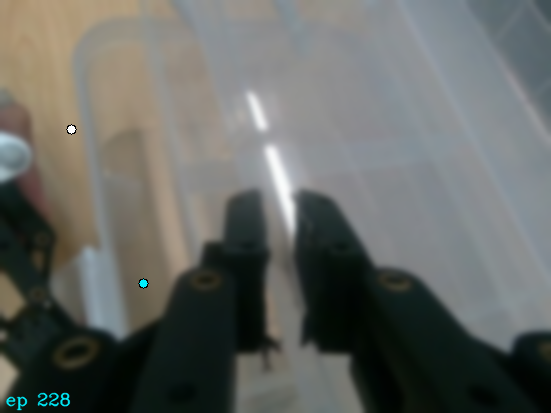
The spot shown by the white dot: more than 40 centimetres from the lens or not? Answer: Nope.
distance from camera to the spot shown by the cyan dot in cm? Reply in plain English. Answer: About 24.8 centimetres.
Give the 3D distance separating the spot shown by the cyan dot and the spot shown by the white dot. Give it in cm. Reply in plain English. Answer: Around 13.2 centimetres, point to point.
